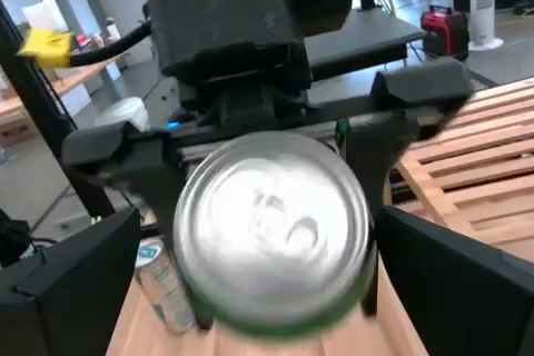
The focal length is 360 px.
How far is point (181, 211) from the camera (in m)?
0.10
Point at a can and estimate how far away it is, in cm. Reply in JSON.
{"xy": [276, 233], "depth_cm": 9.7}
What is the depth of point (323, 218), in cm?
9.7
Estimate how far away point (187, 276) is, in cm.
9.7
